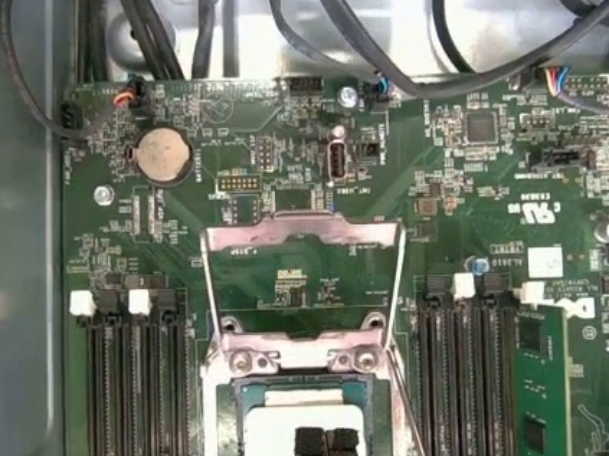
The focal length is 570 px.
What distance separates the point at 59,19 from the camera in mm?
220

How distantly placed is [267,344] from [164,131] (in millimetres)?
88

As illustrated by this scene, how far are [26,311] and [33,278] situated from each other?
0.012m

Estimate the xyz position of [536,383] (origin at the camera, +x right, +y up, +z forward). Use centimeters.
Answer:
(8.0, -5.4, 19.7)

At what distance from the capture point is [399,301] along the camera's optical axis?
21.8 cm

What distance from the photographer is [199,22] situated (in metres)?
0.236

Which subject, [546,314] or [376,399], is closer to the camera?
[546,314]

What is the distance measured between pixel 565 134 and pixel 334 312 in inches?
4.47

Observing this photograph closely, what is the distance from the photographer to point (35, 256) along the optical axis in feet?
0.652

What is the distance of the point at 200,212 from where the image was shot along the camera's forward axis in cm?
21.8

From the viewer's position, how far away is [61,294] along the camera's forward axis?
21.4 cm

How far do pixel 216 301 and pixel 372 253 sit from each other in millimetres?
61

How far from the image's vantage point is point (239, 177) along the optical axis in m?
0.219

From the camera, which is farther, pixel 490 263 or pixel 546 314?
pixel 490 263

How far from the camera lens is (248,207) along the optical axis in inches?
8.61

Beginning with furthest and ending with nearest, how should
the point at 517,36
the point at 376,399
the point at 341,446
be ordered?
the point at 517,36, the point at 376,399, the point at 341,446

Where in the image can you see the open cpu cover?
[298,229]

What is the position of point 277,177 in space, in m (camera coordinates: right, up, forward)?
(-0.011, 0.019, 0.220)
